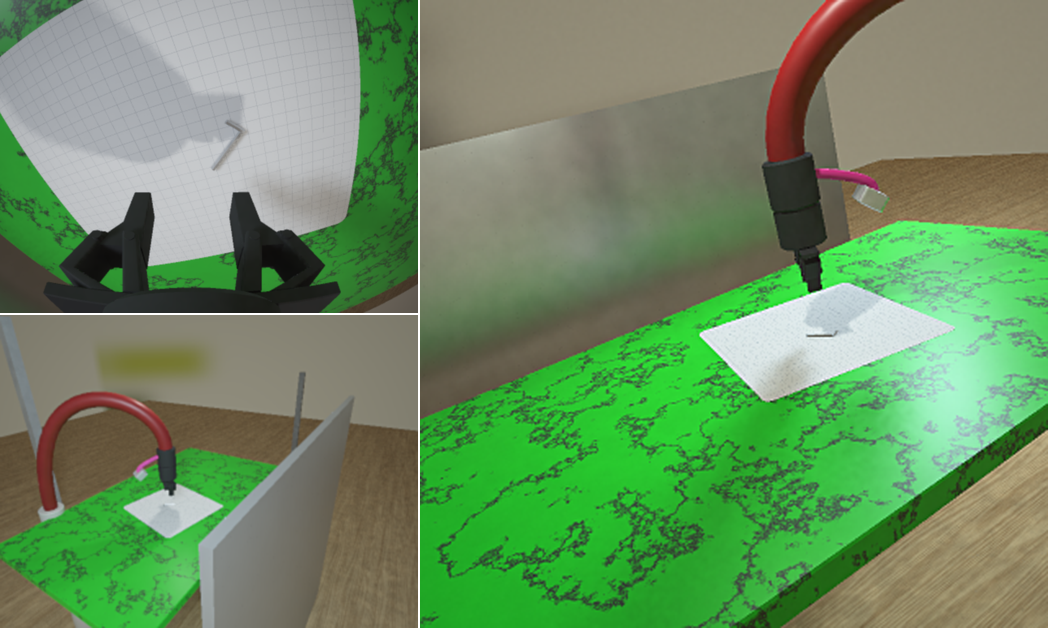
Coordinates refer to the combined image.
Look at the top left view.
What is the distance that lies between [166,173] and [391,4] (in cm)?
23.6

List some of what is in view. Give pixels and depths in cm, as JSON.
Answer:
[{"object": "hex key", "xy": [231, 143], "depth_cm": 18.3}]

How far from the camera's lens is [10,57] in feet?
0.420

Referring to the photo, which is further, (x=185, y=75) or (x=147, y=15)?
(x=185, y=75)

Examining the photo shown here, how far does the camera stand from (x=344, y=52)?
149 mm

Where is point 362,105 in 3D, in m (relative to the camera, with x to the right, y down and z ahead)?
(0.130, -0.045, 0.173)

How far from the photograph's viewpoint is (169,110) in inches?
6.62

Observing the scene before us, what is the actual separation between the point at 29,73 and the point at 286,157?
215 mm

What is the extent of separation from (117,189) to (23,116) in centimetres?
10.6

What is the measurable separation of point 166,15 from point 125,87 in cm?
5.7

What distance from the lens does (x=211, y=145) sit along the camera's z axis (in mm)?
186

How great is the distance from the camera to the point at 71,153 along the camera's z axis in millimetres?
180

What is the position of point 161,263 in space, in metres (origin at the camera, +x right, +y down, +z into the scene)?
(-0.057, 0.131, 0.271)

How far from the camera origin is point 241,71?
15.6cm

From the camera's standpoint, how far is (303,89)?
0.542 ft

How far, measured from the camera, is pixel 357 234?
27.2 cm
